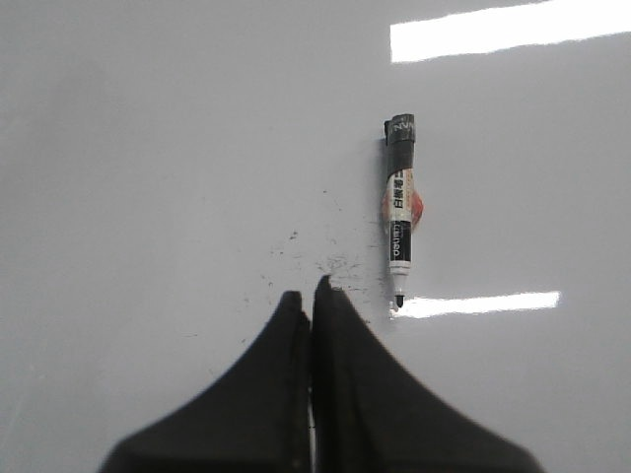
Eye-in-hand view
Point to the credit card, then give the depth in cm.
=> I can't tell, because I don't see any credit card.
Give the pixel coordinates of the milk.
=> I don't see any milk in this image.
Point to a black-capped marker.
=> 399,211
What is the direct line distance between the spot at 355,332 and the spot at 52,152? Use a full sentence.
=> The actual distance between the spot at 355,332 and the spot at 52,152 is close to 40.0 cm.
